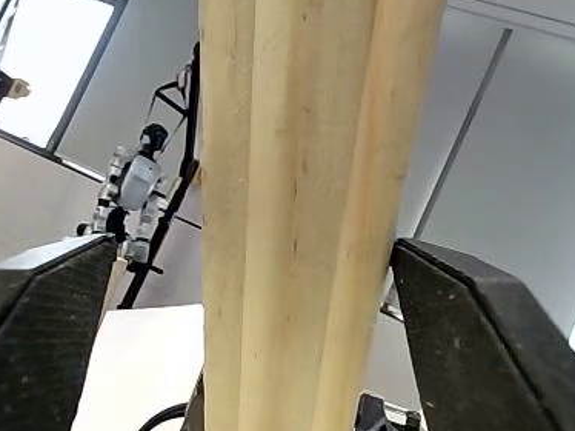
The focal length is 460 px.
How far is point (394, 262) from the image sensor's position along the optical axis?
90mm

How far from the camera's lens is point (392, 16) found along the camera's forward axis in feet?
0.264

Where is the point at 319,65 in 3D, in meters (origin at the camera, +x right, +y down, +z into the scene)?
(0.006, -0.027, 0.084)

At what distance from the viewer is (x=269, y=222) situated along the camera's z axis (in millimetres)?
92

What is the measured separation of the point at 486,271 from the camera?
0.264ft

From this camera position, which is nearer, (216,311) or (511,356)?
(511,356)

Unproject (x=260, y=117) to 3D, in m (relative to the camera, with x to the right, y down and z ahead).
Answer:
(-0.005, -0.018, 0.087)

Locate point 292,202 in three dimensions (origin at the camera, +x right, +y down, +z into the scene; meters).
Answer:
(0.001, -0.003, 0.091)

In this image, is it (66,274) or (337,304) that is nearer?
(66,274)

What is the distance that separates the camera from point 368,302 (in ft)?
0.331

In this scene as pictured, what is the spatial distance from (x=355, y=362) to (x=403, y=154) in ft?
0.158

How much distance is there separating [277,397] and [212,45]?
0.257ft

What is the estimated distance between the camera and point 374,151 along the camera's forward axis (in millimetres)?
88

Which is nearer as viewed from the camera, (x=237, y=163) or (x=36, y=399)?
(x=36, y=399)

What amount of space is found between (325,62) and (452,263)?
0.135 feet

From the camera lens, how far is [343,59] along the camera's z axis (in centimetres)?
8.4

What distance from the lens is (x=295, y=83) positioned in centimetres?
8.4

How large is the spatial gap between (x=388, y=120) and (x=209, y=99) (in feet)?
0.114

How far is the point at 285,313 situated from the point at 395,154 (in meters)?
0.040

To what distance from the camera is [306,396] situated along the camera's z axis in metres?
0.108
